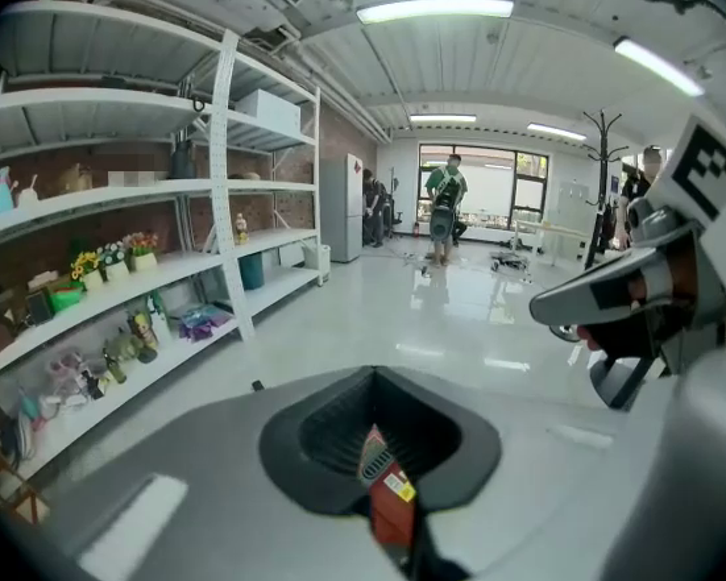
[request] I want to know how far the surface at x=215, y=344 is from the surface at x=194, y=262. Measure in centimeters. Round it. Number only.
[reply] 56
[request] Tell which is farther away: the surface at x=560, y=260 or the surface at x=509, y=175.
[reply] surface at x=509, y=175
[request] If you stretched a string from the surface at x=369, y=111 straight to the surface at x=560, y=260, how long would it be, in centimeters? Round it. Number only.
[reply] 508
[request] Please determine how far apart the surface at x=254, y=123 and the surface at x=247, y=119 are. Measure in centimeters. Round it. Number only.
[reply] 6
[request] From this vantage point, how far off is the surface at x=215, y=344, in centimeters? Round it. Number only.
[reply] 111
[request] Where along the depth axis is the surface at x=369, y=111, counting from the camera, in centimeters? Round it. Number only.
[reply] 304
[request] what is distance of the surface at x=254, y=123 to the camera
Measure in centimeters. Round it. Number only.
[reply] 88
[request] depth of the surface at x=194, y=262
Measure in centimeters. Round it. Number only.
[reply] 85
